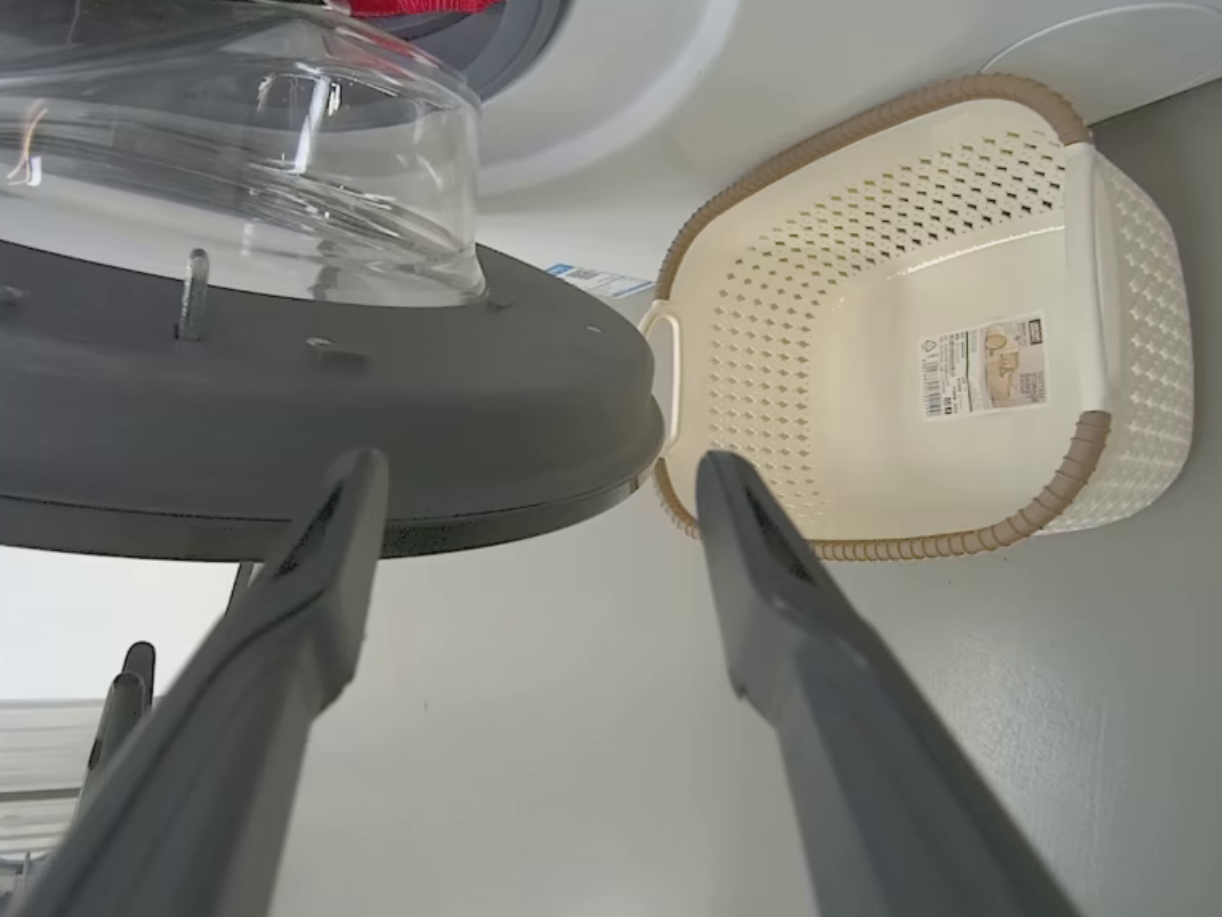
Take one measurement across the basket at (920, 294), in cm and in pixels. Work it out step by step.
Physical span ≈ 29.3 cm
Edges: (651, 307), (1184, 283)
Apparent span = √((1184 − 651)² + (307 − 283)²) = 534 px
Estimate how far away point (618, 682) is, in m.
0.772
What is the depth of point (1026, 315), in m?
0.463
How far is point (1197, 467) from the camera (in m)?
0.381
